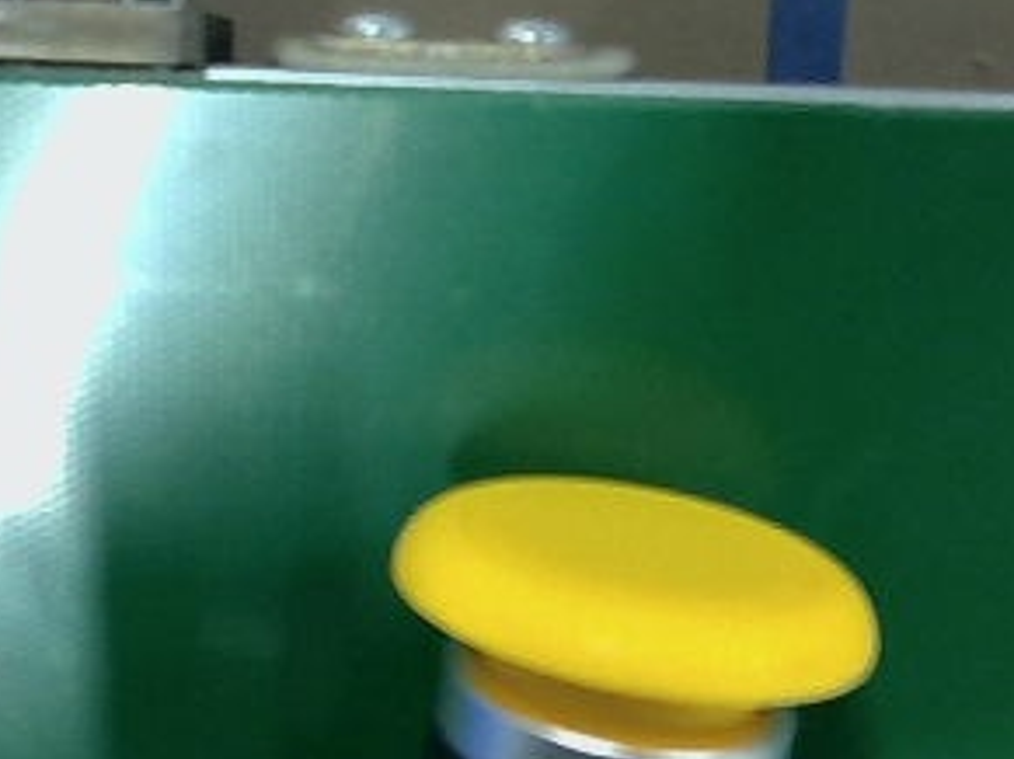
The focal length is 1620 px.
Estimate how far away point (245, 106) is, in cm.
14.7
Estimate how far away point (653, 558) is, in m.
0.138
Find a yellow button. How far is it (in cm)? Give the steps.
Position in the image: (639, 593)
Edge pixels: (399, 545), (878, 640)
Apparent size = sqrt((878 - 399)^2 + (640 - 545)^2) = 488 px
True size: about 4.1 cm
Depth = focal length * true size / apparent size = 1620 * 4.1 / 488 = 13.6 cm
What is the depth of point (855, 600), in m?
0.138
